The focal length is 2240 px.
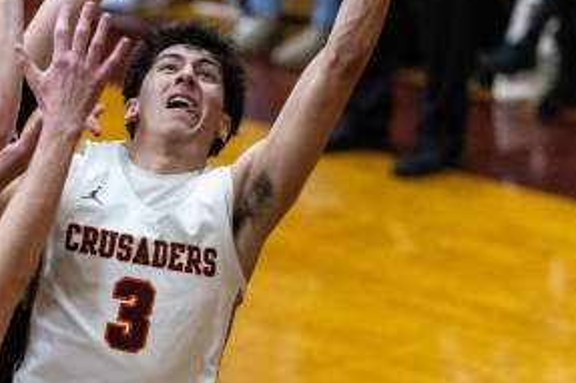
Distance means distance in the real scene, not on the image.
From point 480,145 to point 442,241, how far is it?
61.3 inches

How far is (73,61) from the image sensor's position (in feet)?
14.4

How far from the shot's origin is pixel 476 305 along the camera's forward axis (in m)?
9.90

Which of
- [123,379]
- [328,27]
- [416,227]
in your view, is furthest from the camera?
[328,27]

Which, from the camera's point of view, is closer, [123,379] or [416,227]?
[123,379]

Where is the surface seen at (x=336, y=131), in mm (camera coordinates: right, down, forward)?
(254, -318, 11874)

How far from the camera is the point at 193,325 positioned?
4914 mm

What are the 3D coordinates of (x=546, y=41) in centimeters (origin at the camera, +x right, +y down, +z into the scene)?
(147, -85, 1281)

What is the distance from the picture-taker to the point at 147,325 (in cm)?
489

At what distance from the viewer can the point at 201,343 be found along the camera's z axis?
194 inches

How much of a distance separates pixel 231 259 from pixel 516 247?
581 cm

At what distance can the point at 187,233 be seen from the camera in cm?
494

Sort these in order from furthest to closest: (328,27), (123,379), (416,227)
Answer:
(328,27)
(416,227)
(123,379)

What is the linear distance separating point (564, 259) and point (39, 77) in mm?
6379

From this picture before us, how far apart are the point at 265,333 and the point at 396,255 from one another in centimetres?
127

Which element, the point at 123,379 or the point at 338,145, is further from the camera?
the point at 338,145

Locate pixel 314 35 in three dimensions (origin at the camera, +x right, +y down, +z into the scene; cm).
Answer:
(15, -92, 1325)

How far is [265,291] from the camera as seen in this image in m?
9.85

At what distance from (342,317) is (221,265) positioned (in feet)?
15.4

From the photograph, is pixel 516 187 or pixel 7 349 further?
pixel 516 187

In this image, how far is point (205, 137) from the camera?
201 inches

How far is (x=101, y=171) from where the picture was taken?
5.02m

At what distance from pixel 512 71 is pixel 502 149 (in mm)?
733
